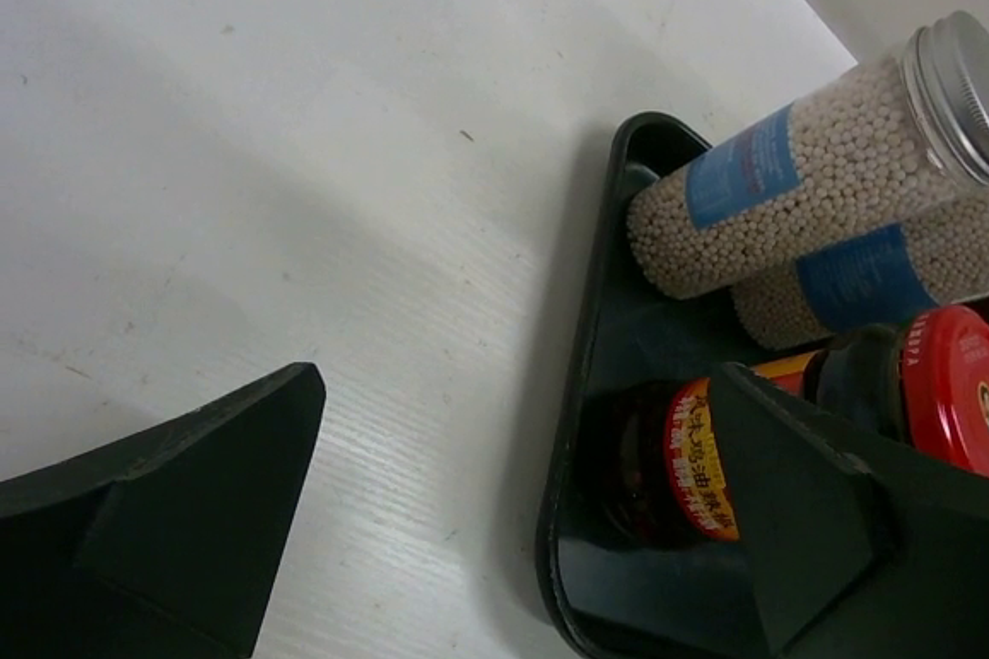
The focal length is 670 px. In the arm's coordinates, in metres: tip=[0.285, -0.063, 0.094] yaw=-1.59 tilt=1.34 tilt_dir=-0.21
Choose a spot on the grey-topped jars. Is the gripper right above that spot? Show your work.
Grey-topped jars: at (803, 186)
Spot straight below the gripper: (358, 437)
Offset right in the picture: about 0.121 m
Offset up in the picture: about 0.091 m
Picture right, in the arm's axes = (cos(yaw), sin(yaw)) = (cos(-1.59), sin(-1.59)) = (-0.019, -1.000)
Picture up, in the arm's axes = (-sin(yaw), cos(yaw)) = (1.000, -0.019)
Move = offset right * picture right + offset up * picture up = 0.121 * (-0.019, -1.000) + 0.091 * (1.000, -0.019) = (0.089, -0.123) m
New position = tip + move = (0.285, -0.063) + (0.089, -0.123) = (0.374, -0.186) m
Distance to move = sqrt(0.089^2 + (-0.123)^2) = 0.152 m
Lined up (within 0.02 m)? 0.152 >= 0.02, so no
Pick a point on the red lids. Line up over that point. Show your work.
Red lids: at (947, 398)
Spot straight below the gripper: (358, 437)
Offset right in the picture: about 0.093 m
Offset up in the picture: about -0.001 m
Picture right, in the arm's axes = (cos(yaw), sin(yaw)) = (cos(-1.59), sin(-1.59)) = (-0.019, -1.000)
Picture up, in the arm's axes = (-sin(yaw), cos(yaw)) = (1.000, -0.019)
Move = offset right * picture right + offset up * picture up = 0.093 * (-0.019, -1.000) + (-0.001) * (1.000, -0.019) = (-0.003, -0.093) m
New position = tip + move = (0.285, -0.063) + (-0.003, -0.093) = (0.282, -0.156) m
Distance to move = sqrt((-0.003)^2 + (-0.093)^2) = 0.093 m
Lined up before moving (within 0.02 m)? 0.093 >= 0.02, so no
